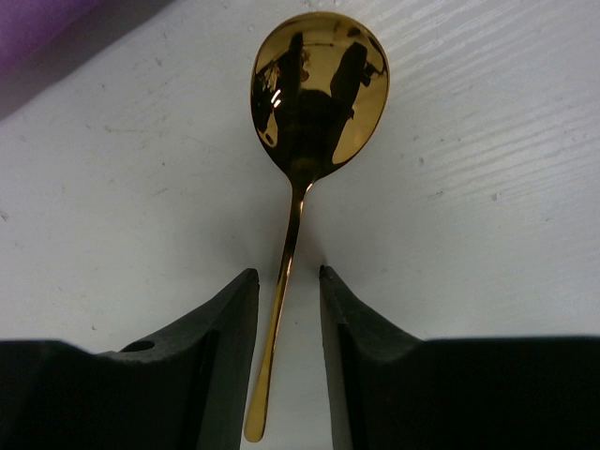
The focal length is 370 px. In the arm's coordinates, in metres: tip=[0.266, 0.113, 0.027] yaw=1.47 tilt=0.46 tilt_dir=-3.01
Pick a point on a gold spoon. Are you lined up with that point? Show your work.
Gold spoon: at (320, 86)
Going straight down, the gripper lands at: (290, 271)
Error right in the image ≈ 0.012 m
Error up in the image ≈ 0.071 m
Image right, in the arm's axes = (cos(yaw), sin(yaw)) = (cos(1.47), sin(1.47)) = (0.101, 0.995)
Image up, in the arm's axes = (-sin(yaw), cos(yaw)) = (-0.995, 0.101)
Move = error right × image right + error up × image up = 0.012 × (0.101, 0.995) + 0.071 × (-0.995, 0.101) = (-0.069, 0.019) m
New position = tip + move = (0.266, 0.113) + (-0.069, 0.019) = (0.197, 0.132) m
Distance to move = √((-0.069)² + 0.019²) = 0.072 m
Lined up (within 0.02 m)? 0.072 ≥ 0.02, so no
